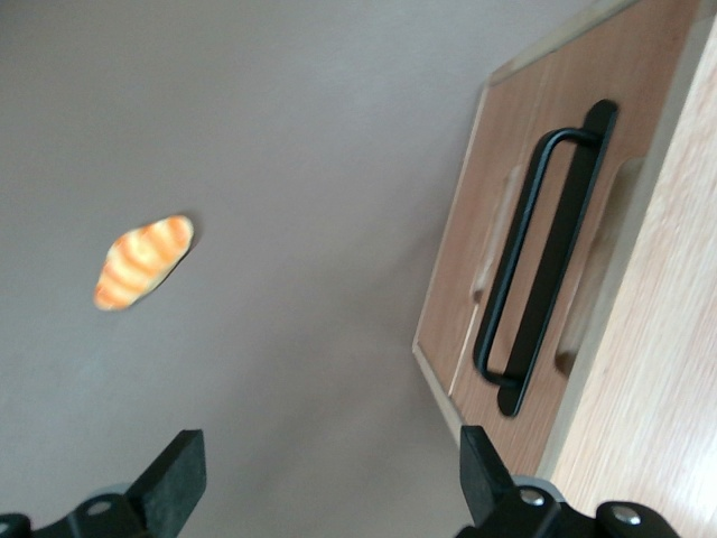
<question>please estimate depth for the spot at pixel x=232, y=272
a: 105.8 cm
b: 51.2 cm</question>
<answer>b</answer>
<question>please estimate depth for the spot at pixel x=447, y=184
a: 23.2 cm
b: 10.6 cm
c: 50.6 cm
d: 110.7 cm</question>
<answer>c</answer>
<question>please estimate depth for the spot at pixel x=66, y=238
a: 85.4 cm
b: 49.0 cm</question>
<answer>b</answer>
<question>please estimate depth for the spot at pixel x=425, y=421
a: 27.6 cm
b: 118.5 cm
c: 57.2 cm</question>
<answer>c</answer>
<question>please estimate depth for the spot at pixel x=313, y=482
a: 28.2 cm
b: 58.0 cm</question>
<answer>b</answer>
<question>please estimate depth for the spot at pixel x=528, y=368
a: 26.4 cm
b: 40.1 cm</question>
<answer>a</answer>
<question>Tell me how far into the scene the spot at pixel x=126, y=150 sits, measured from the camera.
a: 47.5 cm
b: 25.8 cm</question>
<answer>a</answer>
